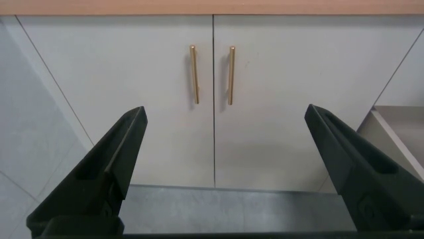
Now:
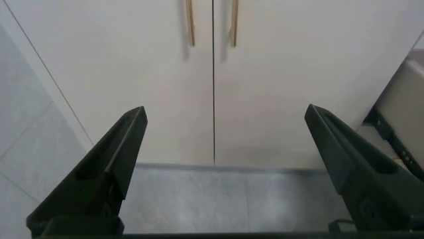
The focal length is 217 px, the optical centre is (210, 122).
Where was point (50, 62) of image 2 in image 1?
[77, 108]
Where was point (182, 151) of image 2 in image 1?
[186, 175]
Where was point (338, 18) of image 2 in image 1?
[314, 83]
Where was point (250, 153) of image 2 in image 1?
[246, 177]
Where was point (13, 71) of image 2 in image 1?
[48, 117]
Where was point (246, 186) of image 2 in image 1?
[243, 204]
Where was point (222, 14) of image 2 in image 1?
[221, 80]
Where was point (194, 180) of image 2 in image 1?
[196, 198]
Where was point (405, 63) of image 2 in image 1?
[372, 113]
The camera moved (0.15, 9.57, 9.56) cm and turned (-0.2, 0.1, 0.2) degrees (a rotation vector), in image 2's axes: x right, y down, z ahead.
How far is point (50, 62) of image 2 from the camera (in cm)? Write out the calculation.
Match in image 1: (77, 108)
Lens distortion: small
With the camera's turn undone = (77, 108) rotated by (0.2, -0.1, -0.2) degrees = (76, 108)
Shift in y = 108 − 62 = 46 px
Pixels from centre = 108 − 122 = -14 px
Depth = (focal length × move down − pixels from centre × move ahead) ÷ shift = (217 × 9.57 − (-14) × 9.56) ÷ 46 = (2076.69 − (-133.84)) ÷ 46 = 2210.53 ÷ 46 = 48.1 cm
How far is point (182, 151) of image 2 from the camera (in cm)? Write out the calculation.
Match in image 1: (186, 175)
Lens distortion: small
With the camera's turn undone = (186, 175) rotated by (0.2, -0.1, -0.2) degrees = (186, 174)
Shift in y = 174 − 151 = 23 px
Pixels from centre = 174 − 122 = 52 px
Depth = (focal length × move down − pixels from centre × move ahead) ÷ shift = (217 × 9.57 − 52 × 9.56) ÷ 23 = (2076.69 − 497.12) ÷ 23 = 1579.57 ÷ 23 = 68.7 cm
